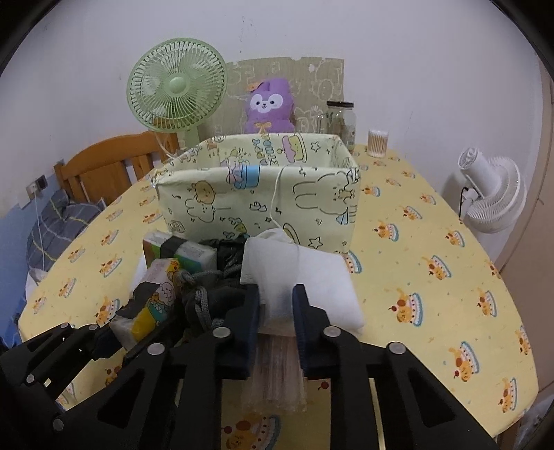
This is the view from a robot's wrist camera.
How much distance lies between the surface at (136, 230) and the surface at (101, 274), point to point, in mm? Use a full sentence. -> From the surface at (136, 230) to the surface at (101, 274) it is 97 mm.
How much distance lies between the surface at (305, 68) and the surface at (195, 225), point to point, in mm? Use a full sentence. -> From the surface at (305, 68) to the surface at (195, 225) it is 576 mm.
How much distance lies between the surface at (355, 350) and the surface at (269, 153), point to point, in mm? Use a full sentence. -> From the surface at (355, 350) to the surface at (269, 153) it is 286 mm.
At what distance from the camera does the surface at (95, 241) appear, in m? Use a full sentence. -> The z-distance from the camera to the surface at (95, 241) is 0.271 m.
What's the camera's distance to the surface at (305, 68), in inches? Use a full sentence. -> From where the picture was taken, the surface at (305, 68) is about 18.7 in away.
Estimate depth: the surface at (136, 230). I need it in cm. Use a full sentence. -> Looking through the camera, the surface at (136, 230) is about 28.6 cm away.
